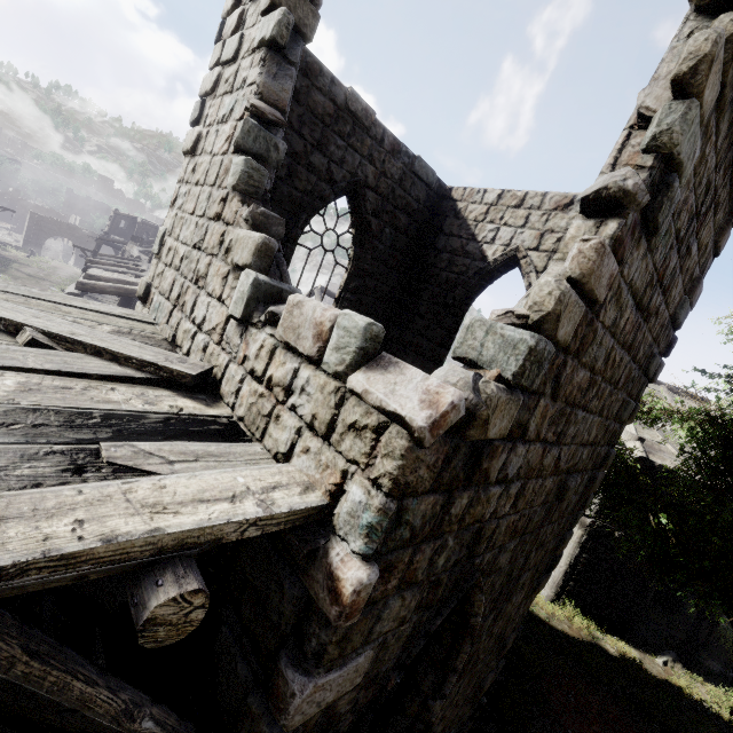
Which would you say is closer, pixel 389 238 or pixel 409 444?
pixel 409 444

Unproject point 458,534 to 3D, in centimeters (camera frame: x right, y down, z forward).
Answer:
(75, 137, 300)

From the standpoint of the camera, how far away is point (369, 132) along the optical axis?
24.0 ft

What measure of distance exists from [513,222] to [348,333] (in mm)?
6906

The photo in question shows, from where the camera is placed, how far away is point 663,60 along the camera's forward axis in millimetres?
3137

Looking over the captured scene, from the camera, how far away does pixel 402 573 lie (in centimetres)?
257

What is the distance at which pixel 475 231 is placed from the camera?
27.7 ft

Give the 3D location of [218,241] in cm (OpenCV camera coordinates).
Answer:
(-176, -149, 434)

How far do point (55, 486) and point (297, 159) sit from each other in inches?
253

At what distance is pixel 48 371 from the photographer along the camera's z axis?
2801 millimetres

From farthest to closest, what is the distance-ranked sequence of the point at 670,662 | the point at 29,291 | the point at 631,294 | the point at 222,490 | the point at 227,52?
the point at 670,662
the point at 227,52
the point at 29,291
the point at 631,294
the point at 222,490

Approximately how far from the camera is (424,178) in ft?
28.2

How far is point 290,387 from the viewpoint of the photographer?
114 inches

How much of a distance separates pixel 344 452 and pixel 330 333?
2.84 feet

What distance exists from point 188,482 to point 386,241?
759 centimetres

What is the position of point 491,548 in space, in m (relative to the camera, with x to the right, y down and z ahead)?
(1.29, 1.86, 3.76)

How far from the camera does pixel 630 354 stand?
455cm

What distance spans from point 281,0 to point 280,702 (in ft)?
21.7

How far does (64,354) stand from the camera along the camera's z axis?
3.14 metres

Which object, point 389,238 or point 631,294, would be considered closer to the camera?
point 631,294

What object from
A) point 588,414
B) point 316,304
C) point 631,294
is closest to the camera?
point 316,304

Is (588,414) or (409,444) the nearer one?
(409,444)

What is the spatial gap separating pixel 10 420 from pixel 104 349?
129 centimetres
